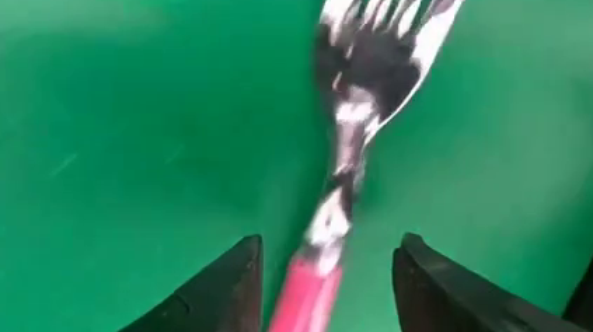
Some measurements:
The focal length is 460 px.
What's the distance to the tines at <389, 18> from the camera position? Report lengths in cm.
Answer:
10
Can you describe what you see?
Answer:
A shiny metal fork with a pink handle is on a green surface, with two dark gripper fingers at the bottom of the view.
Is the tines at <389, 18> leftward or rightward of the gripper?
Answer:
right
Is it an upward or downward move in the gripper's image to point at the tines at <389, 18>?
Answer:
up
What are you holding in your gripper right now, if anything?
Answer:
Nothing that I can see.
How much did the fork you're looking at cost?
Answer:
I can't tell its price from the photo.
